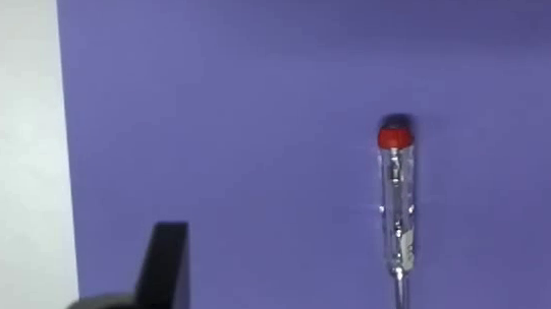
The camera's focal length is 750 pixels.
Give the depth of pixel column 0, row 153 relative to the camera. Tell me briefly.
The depth of pixel column 0, row 153 is 36 cm.

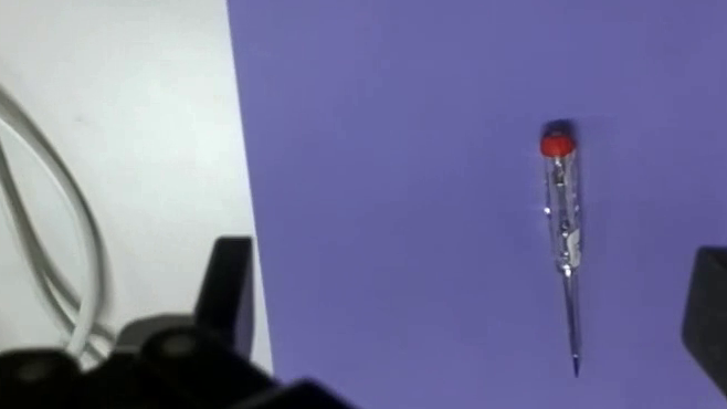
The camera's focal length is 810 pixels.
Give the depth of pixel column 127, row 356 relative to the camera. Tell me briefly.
The depth of pixel column 127, row 356 is 12 cm.

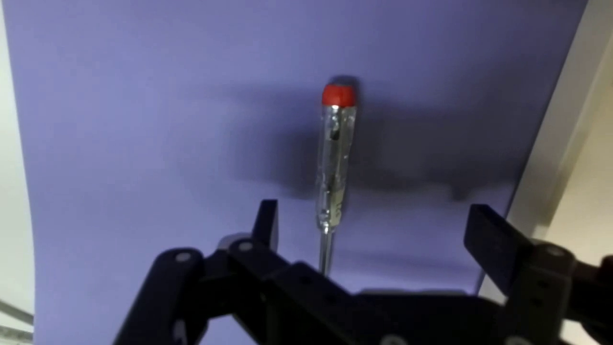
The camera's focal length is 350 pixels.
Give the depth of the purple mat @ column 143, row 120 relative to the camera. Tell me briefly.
The depth of the purple mat @ column 143, row 120 is 17 cm.

